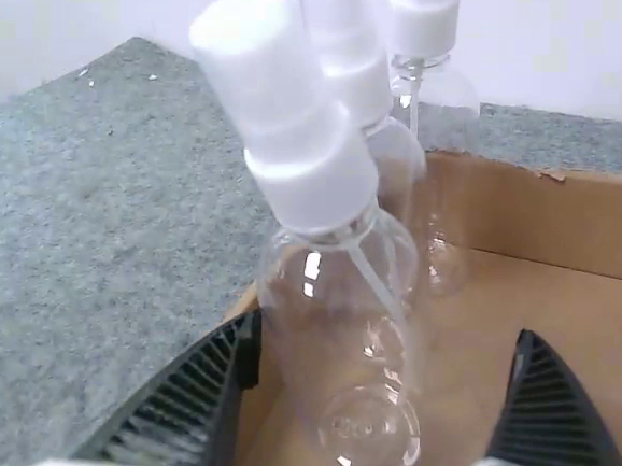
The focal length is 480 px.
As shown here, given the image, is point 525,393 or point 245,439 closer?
point 525,393

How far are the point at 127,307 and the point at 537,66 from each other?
302 mm

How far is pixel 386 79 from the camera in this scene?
0.488 ft

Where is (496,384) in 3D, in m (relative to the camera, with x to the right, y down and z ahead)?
(0.075, 0.061, 0.196)

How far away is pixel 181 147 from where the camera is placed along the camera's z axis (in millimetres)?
385

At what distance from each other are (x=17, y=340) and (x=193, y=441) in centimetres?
21.2

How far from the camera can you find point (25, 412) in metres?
0.217

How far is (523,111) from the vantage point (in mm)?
350

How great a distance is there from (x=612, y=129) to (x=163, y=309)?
29.9 cm

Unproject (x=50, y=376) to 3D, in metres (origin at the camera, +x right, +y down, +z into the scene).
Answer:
(-0.122, 0.067, 0.231)

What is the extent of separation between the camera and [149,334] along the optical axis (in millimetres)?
240

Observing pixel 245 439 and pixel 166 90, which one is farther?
pixel 166 90

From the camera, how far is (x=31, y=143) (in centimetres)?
43.5

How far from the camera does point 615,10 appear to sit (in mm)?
283

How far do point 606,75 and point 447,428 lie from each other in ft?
0.831

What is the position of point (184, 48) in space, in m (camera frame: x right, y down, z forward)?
(-0.141, -0.205, 0.542)

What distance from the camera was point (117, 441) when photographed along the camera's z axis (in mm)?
81

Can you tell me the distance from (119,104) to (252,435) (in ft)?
1.252

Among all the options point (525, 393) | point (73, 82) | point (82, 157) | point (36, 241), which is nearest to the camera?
point (525, 393)

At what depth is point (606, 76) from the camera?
0.307 m

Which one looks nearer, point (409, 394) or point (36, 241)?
point (409, 394)

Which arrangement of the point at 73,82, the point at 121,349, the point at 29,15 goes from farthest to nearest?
the point at 29,15, the point at 73,82, the point at 121,349

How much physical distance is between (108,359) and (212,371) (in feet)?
0.506
